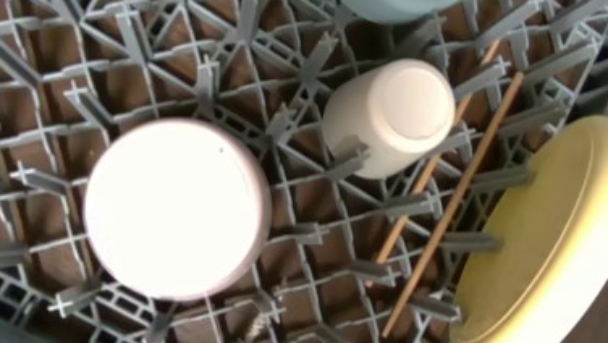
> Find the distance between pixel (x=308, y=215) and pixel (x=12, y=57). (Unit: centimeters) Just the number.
22.8
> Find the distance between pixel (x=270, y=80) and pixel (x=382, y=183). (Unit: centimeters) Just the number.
11.6
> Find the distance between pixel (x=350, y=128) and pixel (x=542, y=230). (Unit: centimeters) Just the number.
13.4
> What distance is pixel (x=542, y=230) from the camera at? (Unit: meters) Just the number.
0.278
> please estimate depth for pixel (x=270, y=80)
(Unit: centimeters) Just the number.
40.6
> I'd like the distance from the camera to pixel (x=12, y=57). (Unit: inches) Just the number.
14.1
